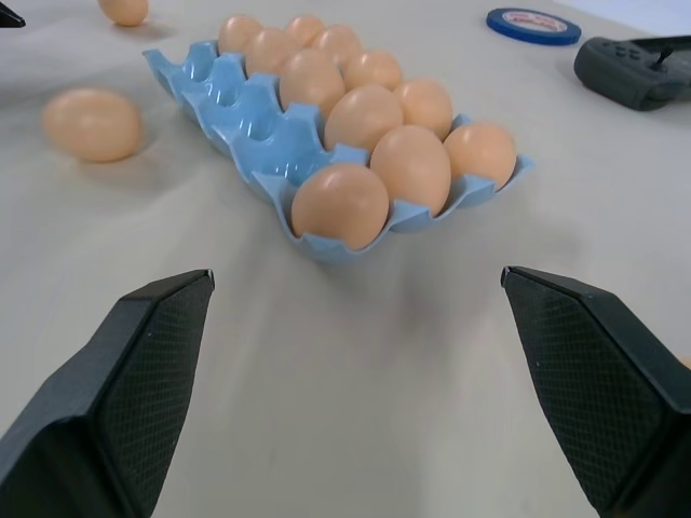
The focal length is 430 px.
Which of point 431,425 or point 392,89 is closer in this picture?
point 431,425

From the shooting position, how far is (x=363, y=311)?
0.590 feet

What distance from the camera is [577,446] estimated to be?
2.89 inches

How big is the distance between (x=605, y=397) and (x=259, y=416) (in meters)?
0.106

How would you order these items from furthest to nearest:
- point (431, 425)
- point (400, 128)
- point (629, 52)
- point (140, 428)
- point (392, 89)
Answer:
point (629, 52), point (392, 89), point (400, 128), point (431, 425), point (140, 428)

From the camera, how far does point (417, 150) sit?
0.194 m

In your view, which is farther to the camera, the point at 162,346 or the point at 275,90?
the point at 275,90

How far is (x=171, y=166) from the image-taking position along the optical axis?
0.245 m

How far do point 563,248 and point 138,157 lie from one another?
0.242m

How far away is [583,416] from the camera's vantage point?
0.235 ft

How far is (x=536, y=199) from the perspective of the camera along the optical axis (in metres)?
0.249

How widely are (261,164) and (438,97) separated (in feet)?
0.351

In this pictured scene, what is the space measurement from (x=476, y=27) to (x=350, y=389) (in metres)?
0.514

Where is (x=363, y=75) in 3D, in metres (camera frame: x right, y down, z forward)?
(0.015, -0.114, 0.264)

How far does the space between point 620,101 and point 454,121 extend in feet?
0.631

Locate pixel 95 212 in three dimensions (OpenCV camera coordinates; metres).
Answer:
(-0.122, -0.024, 0.212)

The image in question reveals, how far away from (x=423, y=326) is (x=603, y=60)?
33.6cm

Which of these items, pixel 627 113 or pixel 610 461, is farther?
pixel 627 113

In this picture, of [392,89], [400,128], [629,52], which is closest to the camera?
[400,128]

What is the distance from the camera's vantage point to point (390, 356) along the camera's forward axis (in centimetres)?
16.3

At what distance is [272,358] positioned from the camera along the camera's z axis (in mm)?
160

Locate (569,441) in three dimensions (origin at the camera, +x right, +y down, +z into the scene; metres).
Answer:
(0.041, 0.033, 0.076)

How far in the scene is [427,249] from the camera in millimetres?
213
